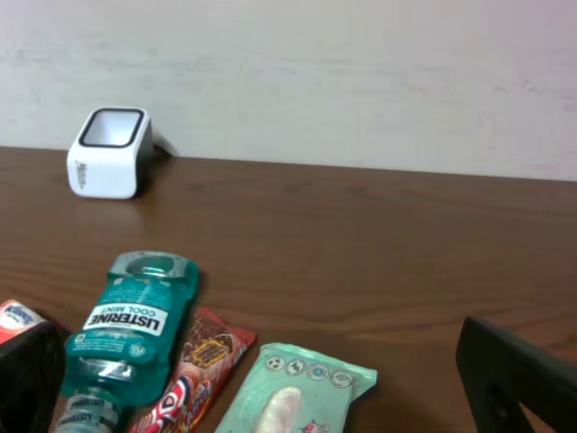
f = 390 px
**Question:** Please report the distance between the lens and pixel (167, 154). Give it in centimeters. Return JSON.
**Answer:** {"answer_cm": 60.9}

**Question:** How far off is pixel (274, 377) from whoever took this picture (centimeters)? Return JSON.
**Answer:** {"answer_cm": 24.3}

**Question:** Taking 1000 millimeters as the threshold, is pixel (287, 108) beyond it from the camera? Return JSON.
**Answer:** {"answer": false}

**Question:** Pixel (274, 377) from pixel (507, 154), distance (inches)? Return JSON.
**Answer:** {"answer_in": 20.5}

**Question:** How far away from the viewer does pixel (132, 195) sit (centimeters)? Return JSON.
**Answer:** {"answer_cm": 48.3}

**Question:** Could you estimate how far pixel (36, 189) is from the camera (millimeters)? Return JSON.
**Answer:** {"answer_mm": 492}

